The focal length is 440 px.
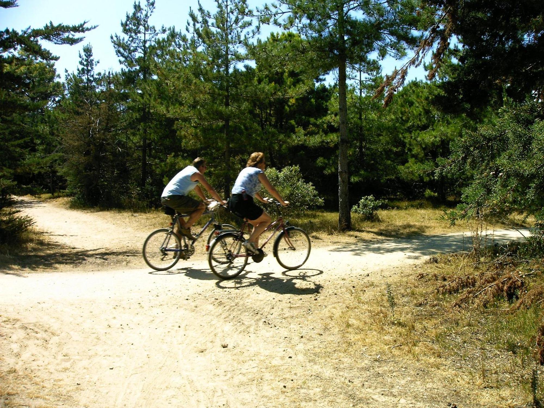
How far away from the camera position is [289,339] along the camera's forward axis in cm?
518

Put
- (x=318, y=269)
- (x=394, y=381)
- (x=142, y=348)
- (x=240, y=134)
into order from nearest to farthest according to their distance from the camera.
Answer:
(x=394, y=381), (x=142, y=348), (x=318, y=269), (x=240, y=134)

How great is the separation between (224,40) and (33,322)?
1215 centimetres

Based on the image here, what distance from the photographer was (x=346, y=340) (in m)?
5.05

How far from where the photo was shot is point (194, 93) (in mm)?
14938

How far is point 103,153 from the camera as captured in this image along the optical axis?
22.7 m

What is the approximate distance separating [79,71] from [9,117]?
68.0ft

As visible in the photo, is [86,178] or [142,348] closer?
[142,348]

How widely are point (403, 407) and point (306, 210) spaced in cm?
1202

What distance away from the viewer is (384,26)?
1184 centimetres

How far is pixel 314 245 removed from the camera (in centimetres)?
1073

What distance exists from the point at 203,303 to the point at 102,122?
62.6 ft

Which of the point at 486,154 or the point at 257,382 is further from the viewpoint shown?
the point at 486,154

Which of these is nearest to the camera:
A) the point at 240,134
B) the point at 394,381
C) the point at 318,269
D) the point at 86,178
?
the point at 394,381

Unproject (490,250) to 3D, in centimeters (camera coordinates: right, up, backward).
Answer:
(403, -85, -814)

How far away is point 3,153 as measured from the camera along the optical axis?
425 inches

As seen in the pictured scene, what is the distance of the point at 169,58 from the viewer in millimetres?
16234

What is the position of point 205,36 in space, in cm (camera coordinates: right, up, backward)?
(-226, 573, -1505)

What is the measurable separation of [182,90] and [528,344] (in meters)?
13.0

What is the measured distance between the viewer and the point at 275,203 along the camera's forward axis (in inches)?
327

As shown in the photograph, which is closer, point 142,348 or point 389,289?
point 142,348

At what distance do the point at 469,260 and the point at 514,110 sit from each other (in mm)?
2624

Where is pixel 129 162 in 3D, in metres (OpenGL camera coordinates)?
(-7.65, 2.23, -23.61)
